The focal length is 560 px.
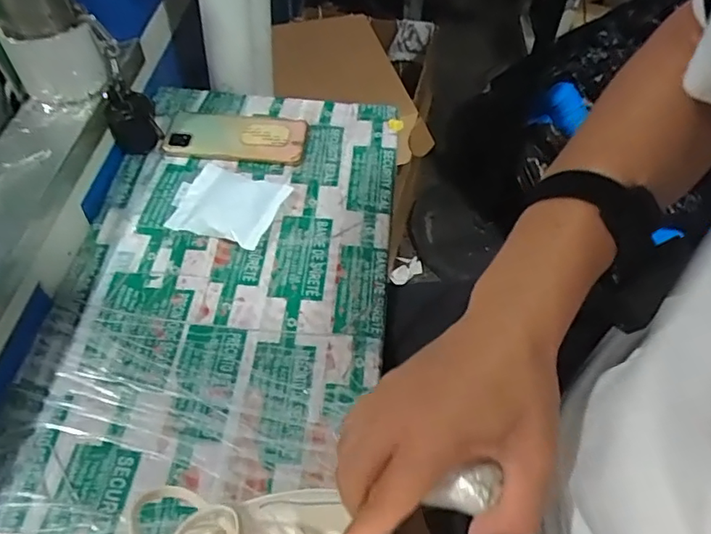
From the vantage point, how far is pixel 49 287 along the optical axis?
0.536 metres

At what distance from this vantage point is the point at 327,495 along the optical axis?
405 mm

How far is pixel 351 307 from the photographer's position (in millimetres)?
550

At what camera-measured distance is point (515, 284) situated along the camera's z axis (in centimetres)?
33.9

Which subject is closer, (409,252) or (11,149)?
(11,149)

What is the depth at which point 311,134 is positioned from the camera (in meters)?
0.702

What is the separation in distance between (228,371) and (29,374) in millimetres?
170

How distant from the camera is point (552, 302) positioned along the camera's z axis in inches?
12.91

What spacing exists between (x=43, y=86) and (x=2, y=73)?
0.157 feet

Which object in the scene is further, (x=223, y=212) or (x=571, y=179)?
(x=223, y=212)

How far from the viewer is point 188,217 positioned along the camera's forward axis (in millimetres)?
602

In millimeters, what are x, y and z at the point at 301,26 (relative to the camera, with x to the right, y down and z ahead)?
(-118, -526, 1231)

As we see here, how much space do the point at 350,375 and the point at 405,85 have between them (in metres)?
1.129

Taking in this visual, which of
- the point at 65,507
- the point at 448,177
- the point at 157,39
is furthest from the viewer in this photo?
the point at 448,177

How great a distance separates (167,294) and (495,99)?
1316 millimetres

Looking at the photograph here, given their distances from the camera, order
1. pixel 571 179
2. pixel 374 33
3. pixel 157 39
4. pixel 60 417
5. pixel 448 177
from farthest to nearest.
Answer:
pixel 448 177, pixel 374 33, pixel 157 39, pixel 60 417, pixel 571 179

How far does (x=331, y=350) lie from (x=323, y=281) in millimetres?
78

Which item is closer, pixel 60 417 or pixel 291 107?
pixel 60 417

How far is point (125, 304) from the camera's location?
0.539 meters

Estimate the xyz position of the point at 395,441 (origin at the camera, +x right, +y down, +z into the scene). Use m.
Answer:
(0.022, 0.094, 0.302)

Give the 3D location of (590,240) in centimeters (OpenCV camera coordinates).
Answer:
(14.1, -1.6, 33.6)

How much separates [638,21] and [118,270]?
5.397 ft

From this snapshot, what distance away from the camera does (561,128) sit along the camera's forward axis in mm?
1294
